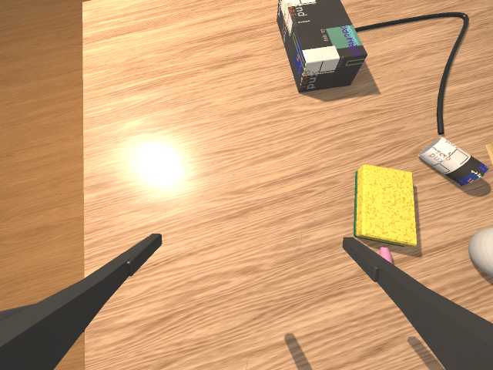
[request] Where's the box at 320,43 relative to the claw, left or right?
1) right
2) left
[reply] 1
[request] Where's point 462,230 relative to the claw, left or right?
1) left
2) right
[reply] 2
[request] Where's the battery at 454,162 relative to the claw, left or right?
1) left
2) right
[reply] 2
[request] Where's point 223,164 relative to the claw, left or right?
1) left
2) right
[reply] 1
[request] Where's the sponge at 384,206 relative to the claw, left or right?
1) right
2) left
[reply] 1
